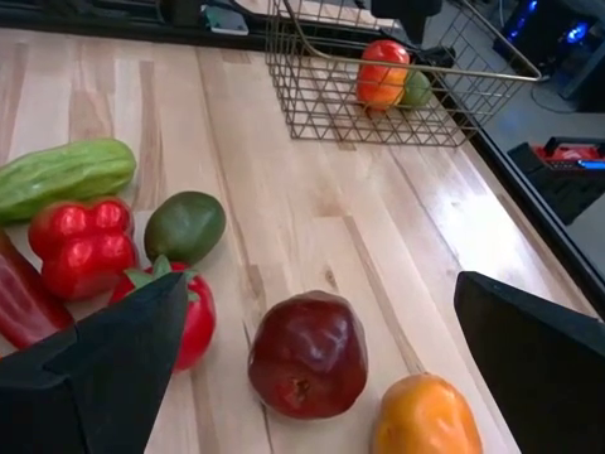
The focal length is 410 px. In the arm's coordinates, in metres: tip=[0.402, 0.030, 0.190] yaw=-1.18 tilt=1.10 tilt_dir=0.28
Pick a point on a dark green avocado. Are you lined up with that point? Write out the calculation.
Dark green avocado: at (184, 225)
Where the gripper would land if lowered vertically: below the image
Error right in the image ≈ -0.060 m
Error up in the image ≈ 0.140 m
Image right, in the arm's axes = (cos(yaw), sin(yaw)) = (cos(-1.18), sin(-1.18)) = (0.381, -0.925)
Image up, in the arm's axes = (-sin(yaw), cos(yaw)) = (0.925, 0.381)
Move = error right * image right + error up * image up = -0.060 * (0.381, -0.925) + 0.140 * (0.925, 0.381) = (0.107, 0.109) m
Goal = tip + move = (0.402, 0.030) + (0.107, 0.109) = (0.509, 0.139) m
Distance to move = sqrt(0.107^2 + 0.109^2) = 0.153 m
Lined up (within 0.02 m)? 0.153 >= 0.02, so no
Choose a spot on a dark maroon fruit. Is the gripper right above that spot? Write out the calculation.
Dark maroon fruit: at (306, 355)
Where the gripper would land if lowered vertically: below the image
Error right in the image ≈ 0.025 m
Error up in the image ≈ 0.042 m
Image right, in the arm's axes = (cos(yaw), sin(yaw)) = (cos(-1.18), sin(-1.18)) = (0.381, -0.925)
Image up, in the arm's axes = (-sin(yaw), cos(yaw)) = (0.925, 0.381)
Move = error right * image right + error up * image up = 0.025 * (0.381, -0.925) + 0.042 * (0.925, 0.381) = (0.048, -0.007) m
Goal = tip + move = (0.402, 0.030) + (0.048, -0.007) = (0.450, 0.023) m
Distance to move = sqrt(0.048^2 + (-0.007)^2) = 0.049 m
Lined up (within 0.02 m)? 0.049 >= 0.02, so no
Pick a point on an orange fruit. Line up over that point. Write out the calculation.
Orange fruit: at (434, 415)
Where the gripper would land if lowered vertically: below the image
Error right in the image ≈ 0.105 m
Error up in the image ≈ 0.017 m
Image right, in the arm's axes = (cos(yaw), sin(yaw)) = (cos(-1.18), sin(-1.18)) = (0.381, -0.925)
Image up, in the arm's axes = (-sin(yaw), cos(yaw)) = (0.925, 0.381)
Move = error right * image right + error up * image up = 0.105 * (0.381, -0.925) + 0.017 * (0.925, 0.381) = (0.056, -0.091) m
Goal = tip + move = (0.402, 0.030) + (0.056, -0.091) = (0.458, -0.061) m
Distance to move = sqrt(0.056^2 + (-0.091)^2) = 0.107 m
Lined up before moving (within 0.02 m)? 0.107 >= 0.02, so no
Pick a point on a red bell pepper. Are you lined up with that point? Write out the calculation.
Red bell pepper: at (82, 247)
Where the gripper would land if lowered vertically: below the image
Error right in the image ≈ -0.112 m
Error up in the image ≈ 0.093 m
Image right, in the arm's axes = (cos(yaw), sin(yaw)) = (cos(-1.18), sin(-1.18)) = (0.381, -0.925)
Image up, in the arm's axes = (-sin(yaw), cos(yaw)) = (0.925, 0.381)
Move = error right * image right + error up * image up = -0.112 * (0.381, -0.925) + 0.093 * (0.925, 0.381) = (0.043, 0.139) m
Goal = tip + move = (0.402, 0.030) + (0.043, 0.139) = (0.445, 0.169) m
Distance to move = sqrt(0.043^2 + 0.139^2) = 0.145 m
Lined up (within 0.02 m)? 0.145 >= 0.02, so no
